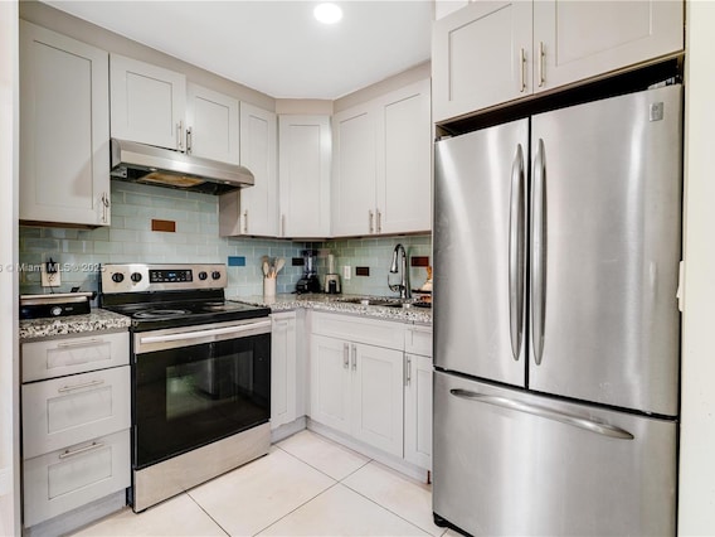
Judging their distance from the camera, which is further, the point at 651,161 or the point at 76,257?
the point at 76,257

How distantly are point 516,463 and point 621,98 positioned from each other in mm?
1343

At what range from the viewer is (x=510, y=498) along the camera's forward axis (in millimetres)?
1473

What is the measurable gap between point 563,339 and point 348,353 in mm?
1283

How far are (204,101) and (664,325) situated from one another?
262cm

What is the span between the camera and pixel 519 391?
1.46 m

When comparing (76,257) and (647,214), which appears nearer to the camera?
(647,214)

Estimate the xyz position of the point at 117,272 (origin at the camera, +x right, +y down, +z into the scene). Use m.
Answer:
(-1.42, 0.03, 2.16)

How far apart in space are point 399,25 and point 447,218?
1.14m

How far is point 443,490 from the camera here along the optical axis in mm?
1692

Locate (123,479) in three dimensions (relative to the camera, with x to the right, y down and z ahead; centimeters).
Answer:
(-111, 100, 174)

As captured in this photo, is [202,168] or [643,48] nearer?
[643,48]

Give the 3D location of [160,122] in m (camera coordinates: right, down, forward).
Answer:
(-1.17, -0.86, 2.18)

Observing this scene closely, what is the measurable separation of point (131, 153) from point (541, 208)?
1.92 metres

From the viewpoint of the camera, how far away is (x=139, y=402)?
5.71 ft

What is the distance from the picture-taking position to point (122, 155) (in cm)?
184

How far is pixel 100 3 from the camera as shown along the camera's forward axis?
1775mm

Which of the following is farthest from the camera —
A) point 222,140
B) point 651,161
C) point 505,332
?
point 222,140

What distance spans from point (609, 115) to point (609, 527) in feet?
4.51

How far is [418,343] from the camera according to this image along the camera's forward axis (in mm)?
1987

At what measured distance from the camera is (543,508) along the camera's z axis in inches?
55.0

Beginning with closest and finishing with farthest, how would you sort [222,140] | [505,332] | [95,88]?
1. [505,332]
2. [95,88]
3. [222,140]

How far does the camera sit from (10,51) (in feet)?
4.58
